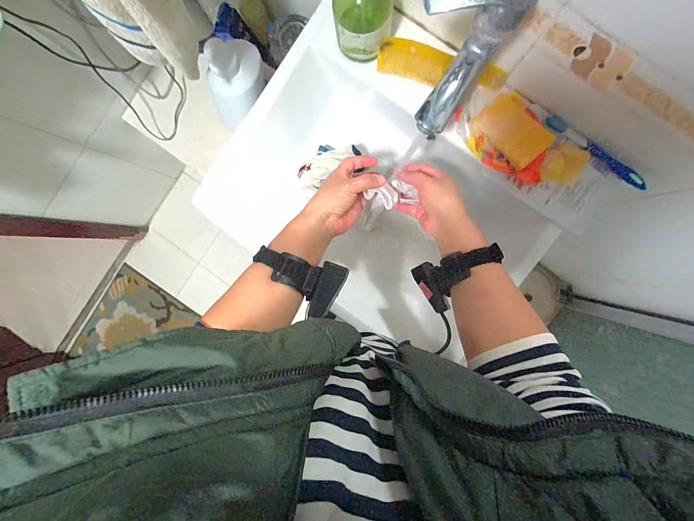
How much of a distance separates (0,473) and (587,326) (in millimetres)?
1280

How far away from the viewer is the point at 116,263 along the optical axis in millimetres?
1264

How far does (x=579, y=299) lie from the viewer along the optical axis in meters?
1.006

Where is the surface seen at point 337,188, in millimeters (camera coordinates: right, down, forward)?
(-12, -93, 380)

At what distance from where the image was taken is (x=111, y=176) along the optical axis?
1012 millimetres

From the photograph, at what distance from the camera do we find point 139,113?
2.788 feet

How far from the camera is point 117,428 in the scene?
0.126m

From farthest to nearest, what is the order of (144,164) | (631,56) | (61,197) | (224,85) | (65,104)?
(144,164), (61,197), (65,104), (224,85), (631,56)

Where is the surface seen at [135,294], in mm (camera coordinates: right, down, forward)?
(-940, 153, 1303)

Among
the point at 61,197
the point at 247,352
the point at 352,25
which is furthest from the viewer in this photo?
the point at 61,197

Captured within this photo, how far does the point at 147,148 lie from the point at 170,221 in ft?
1.122

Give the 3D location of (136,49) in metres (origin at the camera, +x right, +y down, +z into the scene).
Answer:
(-0.316, -0.316, 0.440)

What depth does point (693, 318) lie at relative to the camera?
2.449 ft

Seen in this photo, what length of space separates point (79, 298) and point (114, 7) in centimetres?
131.0

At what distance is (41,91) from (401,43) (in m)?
0.847

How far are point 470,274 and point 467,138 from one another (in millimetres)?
228

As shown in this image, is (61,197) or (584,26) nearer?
(584,26)

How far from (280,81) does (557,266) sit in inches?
43.60

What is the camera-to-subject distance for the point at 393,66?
0.448 meters

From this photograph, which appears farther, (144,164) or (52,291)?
(52,291)

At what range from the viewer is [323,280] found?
0.362 meters

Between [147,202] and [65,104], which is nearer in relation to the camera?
[65,104]

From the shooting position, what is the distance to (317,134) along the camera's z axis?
0.550m
